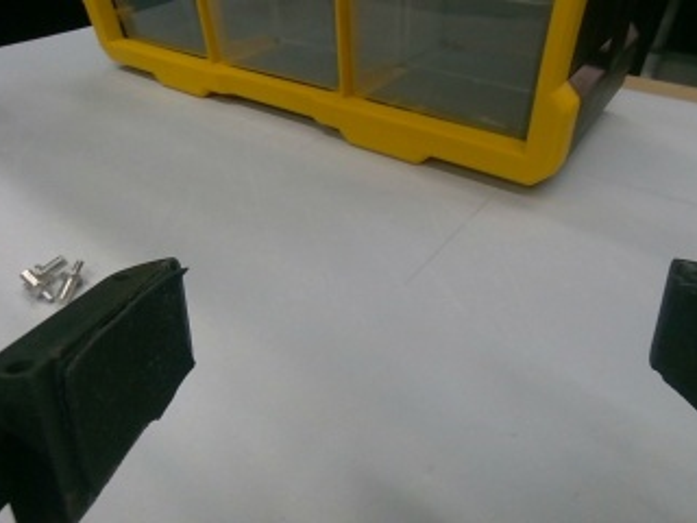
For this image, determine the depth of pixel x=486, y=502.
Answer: 13.1 cm.
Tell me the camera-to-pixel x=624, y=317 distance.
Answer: 18.3 cm.
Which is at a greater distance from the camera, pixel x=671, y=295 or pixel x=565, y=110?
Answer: Pixel x=565, y=110.
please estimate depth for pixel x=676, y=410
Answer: 15.0 cm.
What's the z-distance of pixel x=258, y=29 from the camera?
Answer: 31.1 cm.
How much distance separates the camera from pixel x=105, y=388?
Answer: 6.7 cm.
